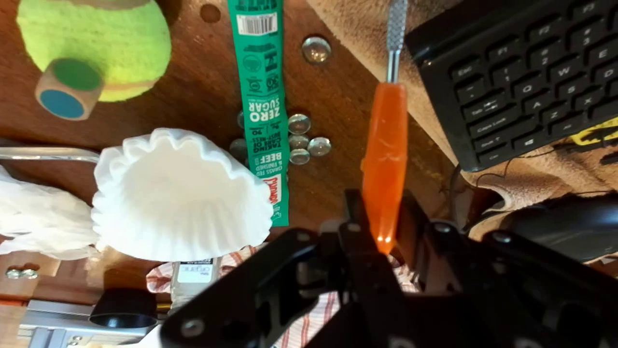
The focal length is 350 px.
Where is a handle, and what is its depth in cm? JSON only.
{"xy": [383, 166], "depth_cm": 15.0}
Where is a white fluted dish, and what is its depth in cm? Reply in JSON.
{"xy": [183, 208], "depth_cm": 33.8}
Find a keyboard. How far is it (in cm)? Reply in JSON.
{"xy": [515, 58], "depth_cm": 18.2}
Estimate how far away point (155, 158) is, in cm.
27.1
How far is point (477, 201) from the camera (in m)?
0.375
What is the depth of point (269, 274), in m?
0.100
